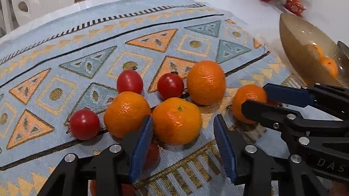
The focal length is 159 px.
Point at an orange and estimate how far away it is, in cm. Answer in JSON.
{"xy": [176, 121], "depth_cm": 12.1}
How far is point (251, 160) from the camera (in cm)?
6.7
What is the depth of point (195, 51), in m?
0.221
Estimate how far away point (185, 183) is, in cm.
11.4
